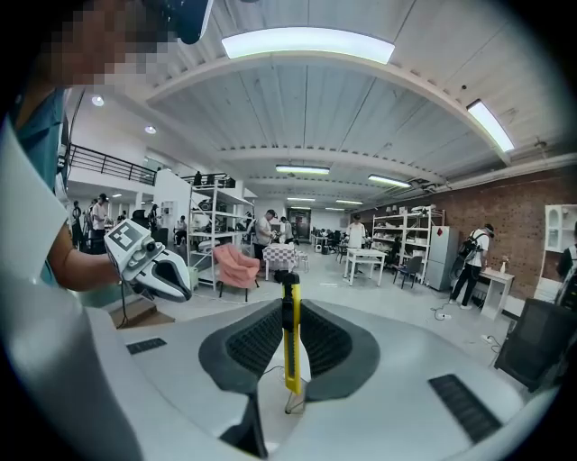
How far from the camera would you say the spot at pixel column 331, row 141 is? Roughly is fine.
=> approx. 244 cm
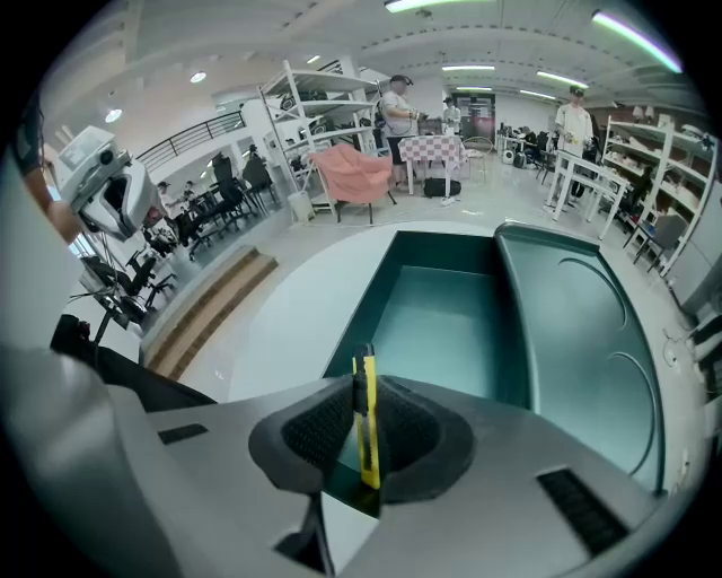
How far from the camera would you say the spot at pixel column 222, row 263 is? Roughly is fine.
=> approx. 174 cm
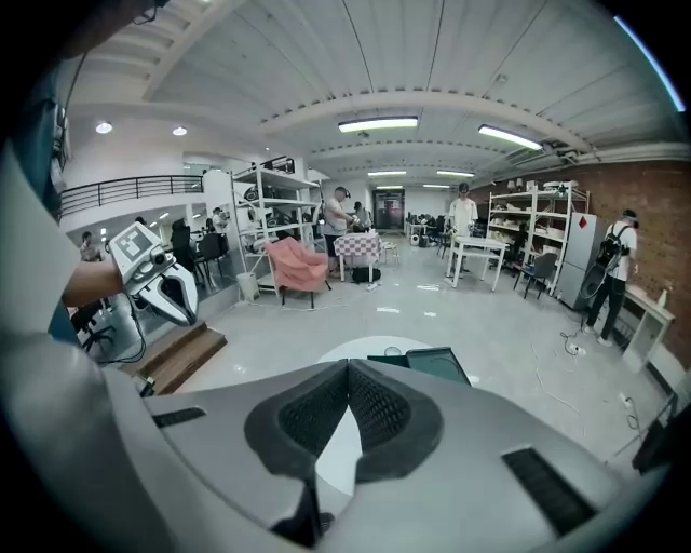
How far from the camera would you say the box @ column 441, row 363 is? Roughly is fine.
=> approx. 41 cm
